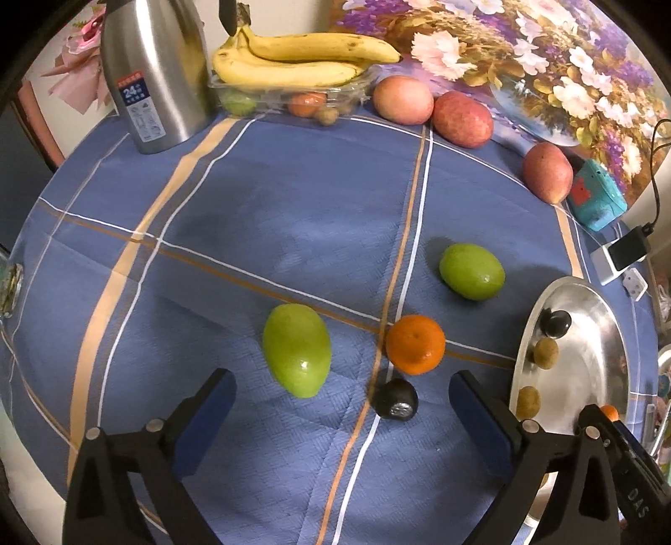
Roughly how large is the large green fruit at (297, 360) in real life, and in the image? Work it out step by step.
Actual size ~ 5.2 cm
Edge pixels: (297, 304), (297, 397)
Size in the image = 397 - 304 = 93 px
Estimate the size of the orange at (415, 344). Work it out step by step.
Actual size ~ 3.5 cm
Edge pixels: (394, 365), (437, 323)
Size in the image = sqrt((437 - 394)**2 + (365 - 323)**2) = 60 px
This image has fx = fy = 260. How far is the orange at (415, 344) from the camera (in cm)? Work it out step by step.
Distance = focal length * actual size / size in the image = 260 * 3.5 / 60 = 15.2 cm
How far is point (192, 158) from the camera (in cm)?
20.9
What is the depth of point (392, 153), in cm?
22.7
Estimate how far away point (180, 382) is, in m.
0.141
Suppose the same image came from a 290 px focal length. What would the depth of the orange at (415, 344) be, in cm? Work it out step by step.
Distance = focal length * actual size / size in the image = 290 * 3.5 / 60 = 16.9 cm
